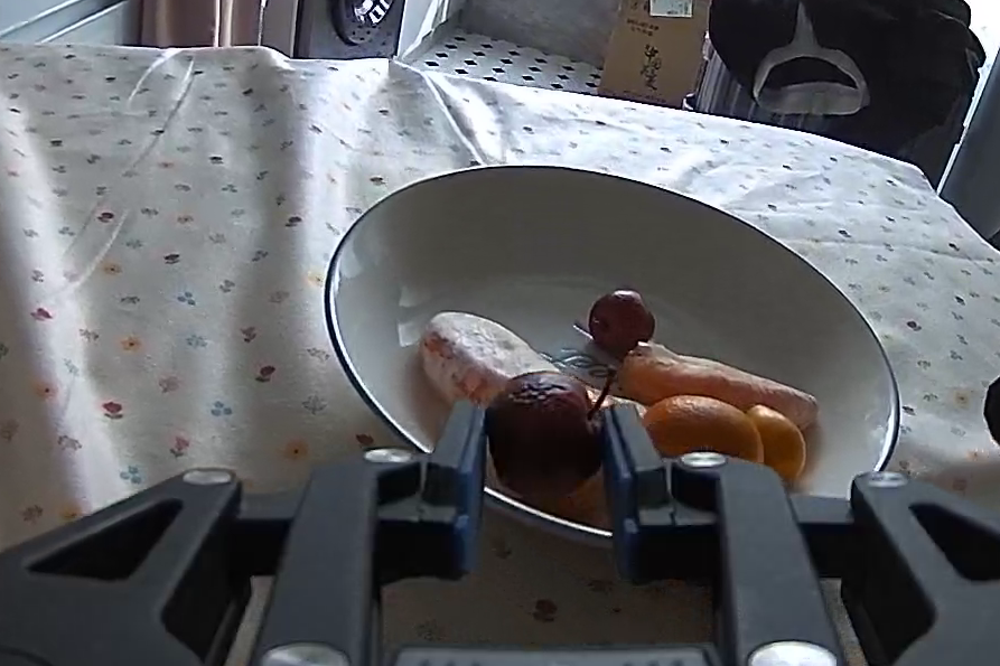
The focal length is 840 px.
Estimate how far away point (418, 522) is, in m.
0.095
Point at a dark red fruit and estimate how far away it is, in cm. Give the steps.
Pixel: (536, 424)
Edge pixels: (531, 373), (553, 495)
Size in pixels = sqrt((553 - 531)**2 + (495 - 373)**2) = 124 px
Real size ~ 2.2 cm
Distance = focal length * real size / size in pixels = 840 * 2.2 / 124 = 14.9 cm
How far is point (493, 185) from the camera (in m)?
0.348
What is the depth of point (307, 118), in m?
0.418
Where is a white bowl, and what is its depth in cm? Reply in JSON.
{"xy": [517, 247], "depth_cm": 34.4}
